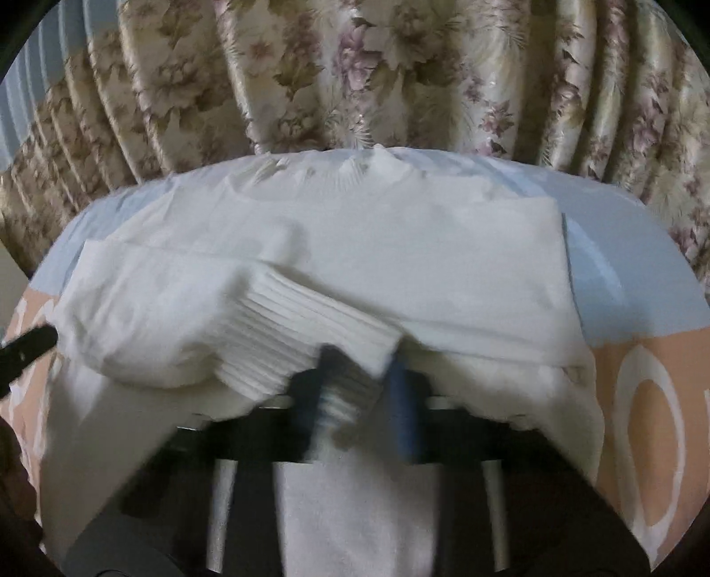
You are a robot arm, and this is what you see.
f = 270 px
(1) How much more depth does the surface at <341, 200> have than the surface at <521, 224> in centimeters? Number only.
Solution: 3.8
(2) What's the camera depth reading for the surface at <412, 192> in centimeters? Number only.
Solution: 21.4
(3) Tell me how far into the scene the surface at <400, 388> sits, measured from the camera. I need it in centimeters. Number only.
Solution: 10.5
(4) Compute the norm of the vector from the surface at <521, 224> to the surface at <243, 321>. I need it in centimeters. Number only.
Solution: 20.1
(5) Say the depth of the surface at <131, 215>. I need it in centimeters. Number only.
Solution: 26.9
